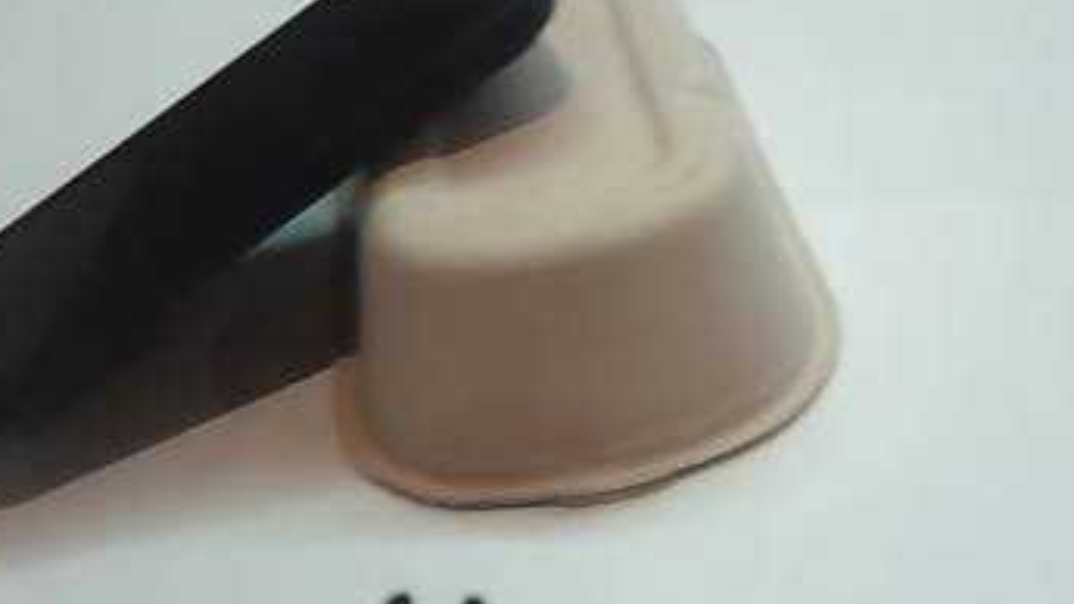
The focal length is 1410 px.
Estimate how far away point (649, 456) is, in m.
0.29
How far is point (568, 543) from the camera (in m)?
0.28
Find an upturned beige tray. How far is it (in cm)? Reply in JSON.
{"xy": [605, 269], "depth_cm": 27.8}
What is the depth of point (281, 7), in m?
0.49
